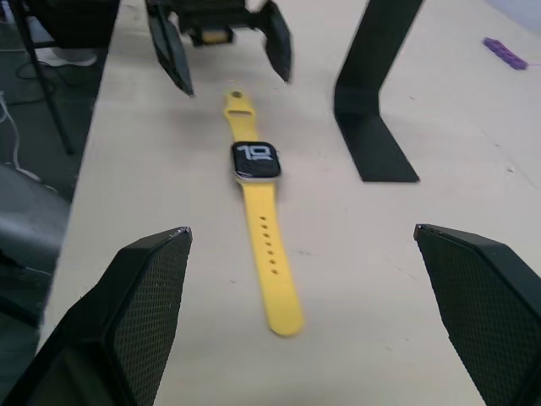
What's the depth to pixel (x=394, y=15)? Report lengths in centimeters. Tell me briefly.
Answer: The z-distance from the camera to pixel (x=394, y=15) is 27.4 cm.
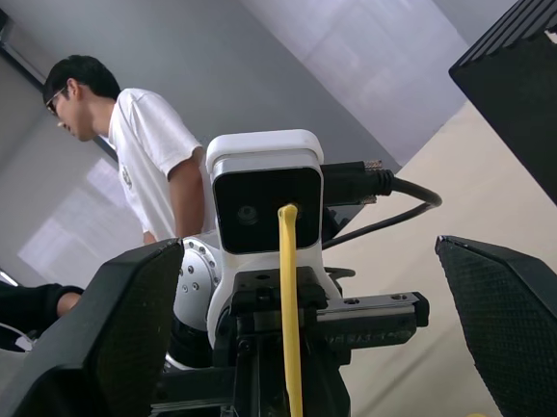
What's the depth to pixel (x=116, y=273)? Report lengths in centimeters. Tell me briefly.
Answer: The z-distance from the camera to pixel (x=116, y=273) is 7.1 cm.
